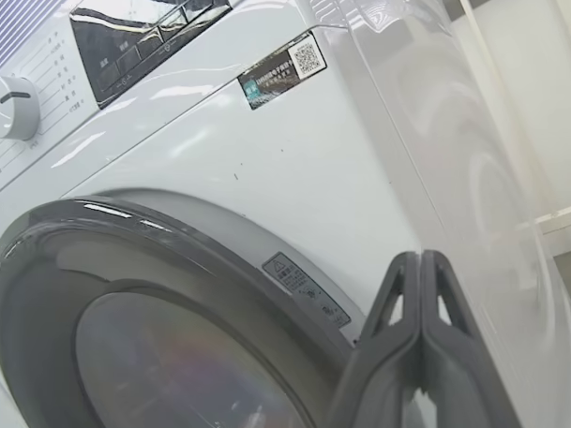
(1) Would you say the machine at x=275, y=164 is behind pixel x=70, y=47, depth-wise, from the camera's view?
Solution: no
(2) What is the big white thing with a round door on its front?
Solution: A front-loading washing machine
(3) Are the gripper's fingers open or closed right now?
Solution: Closed
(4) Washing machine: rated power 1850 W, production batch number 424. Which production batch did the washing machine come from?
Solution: Batch 424
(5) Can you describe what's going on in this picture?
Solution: A grey gripper is held in front of a white appliance with a large round door, seen at a tilt. A dial and a dark panel are at the upper left, and there is a sticker with a QR code near the top. Part of a pale wall shows at the right.
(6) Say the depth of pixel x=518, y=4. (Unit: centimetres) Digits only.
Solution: 107.6
